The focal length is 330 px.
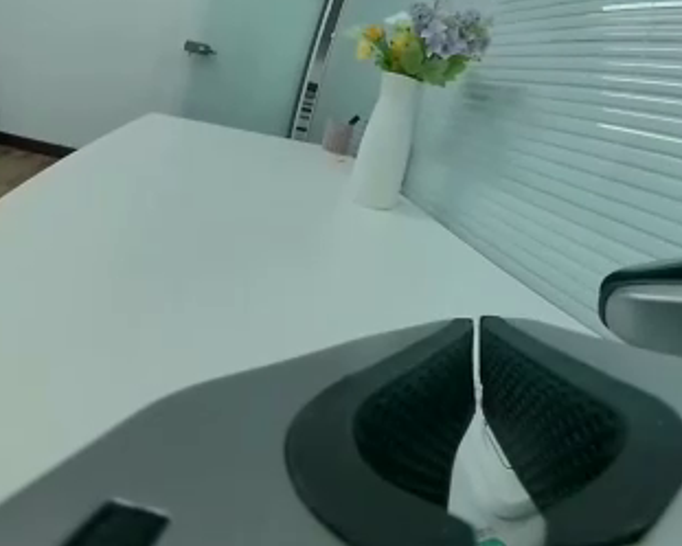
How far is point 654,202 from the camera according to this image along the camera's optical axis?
0.244m

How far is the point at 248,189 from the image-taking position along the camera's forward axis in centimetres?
54.8

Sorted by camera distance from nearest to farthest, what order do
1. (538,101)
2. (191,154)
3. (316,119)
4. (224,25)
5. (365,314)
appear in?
(365,314) < (538,101) < (191,154) < (316,119) < (224,25)

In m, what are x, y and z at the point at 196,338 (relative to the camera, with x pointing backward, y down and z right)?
(-0.251, 0.048, -0.101)

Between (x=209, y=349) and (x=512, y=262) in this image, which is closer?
(x=209, y=349)

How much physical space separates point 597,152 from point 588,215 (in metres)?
0.085

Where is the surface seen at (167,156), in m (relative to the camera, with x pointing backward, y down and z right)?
(-0.599, -0.187, -0.325)

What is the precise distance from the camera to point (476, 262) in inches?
17.71

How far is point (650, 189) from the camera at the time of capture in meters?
0.247

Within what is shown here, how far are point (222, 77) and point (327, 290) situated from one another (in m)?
2.747

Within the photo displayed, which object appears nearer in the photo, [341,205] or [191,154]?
[341,205]

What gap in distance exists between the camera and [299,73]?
253.8cm

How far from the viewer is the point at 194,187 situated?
1.649 feet

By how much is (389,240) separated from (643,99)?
1.270 feet

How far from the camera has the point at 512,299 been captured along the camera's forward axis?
0.362 meters

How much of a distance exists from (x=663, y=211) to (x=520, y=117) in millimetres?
277

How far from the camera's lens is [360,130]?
3.458ft

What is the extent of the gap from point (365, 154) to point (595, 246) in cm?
40.9

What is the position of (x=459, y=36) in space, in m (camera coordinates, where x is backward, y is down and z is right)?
(-0.393, -0.355, 0.157)

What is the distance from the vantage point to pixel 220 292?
30.3 centimetres

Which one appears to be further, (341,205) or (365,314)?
(341,205)

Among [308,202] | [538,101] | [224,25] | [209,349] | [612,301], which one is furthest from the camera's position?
[224,25]

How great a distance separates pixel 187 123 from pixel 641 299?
3.447ft
